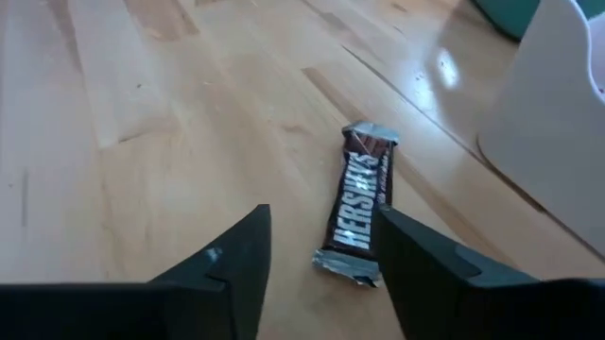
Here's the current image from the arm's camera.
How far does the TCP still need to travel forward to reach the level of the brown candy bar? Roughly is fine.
1 inch.
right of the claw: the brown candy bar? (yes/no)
Yes.
